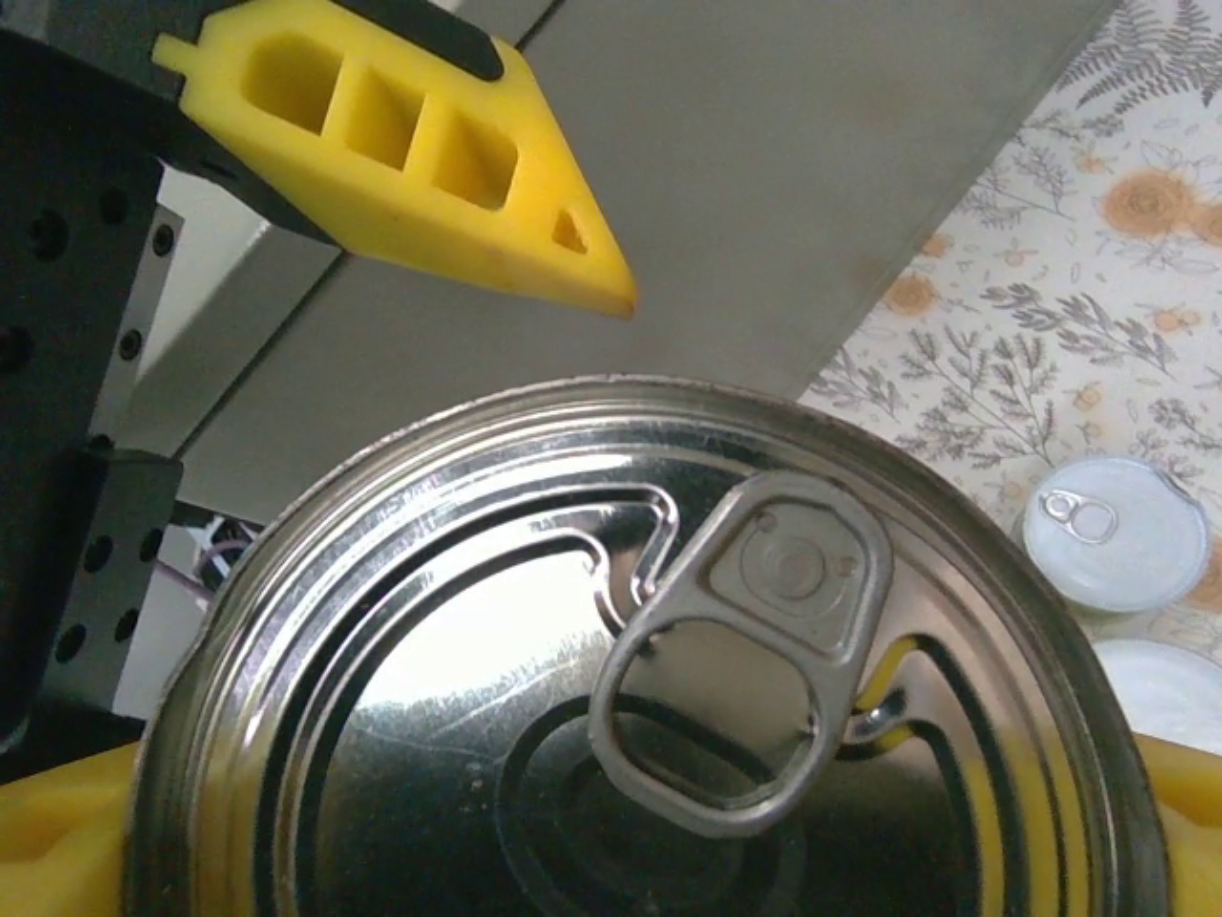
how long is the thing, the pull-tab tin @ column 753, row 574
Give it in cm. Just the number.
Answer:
3.1
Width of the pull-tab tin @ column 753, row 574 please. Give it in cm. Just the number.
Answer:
1.8
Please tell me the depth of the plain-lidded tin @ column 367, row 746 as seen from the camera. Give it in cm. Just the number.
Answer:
6.5
